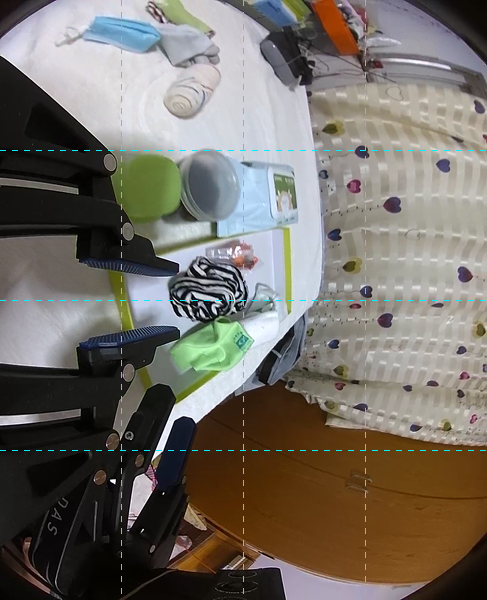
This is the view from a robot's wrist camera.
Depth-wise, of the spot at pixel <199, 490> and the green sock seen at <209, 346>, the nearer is the green sock seen at <209, 346>.
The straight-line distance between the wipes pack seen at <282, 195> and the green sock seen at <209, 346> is 19.8 centimeters.
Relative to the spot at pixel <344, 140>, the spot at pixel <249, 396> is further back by 60.4 centimeters.
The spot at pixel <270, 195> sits 23.8 centimeters from the camera.
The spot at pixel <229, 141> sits 26.5 centimeters from the camera.
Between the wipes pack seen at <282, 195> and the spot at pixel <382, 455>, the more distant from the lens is the spot at pixel <382, 455>.
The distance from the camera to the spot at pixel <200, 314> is 23.7 centimeters.
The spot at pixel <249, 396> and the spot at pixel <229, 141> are 111.4 centimeters apart.
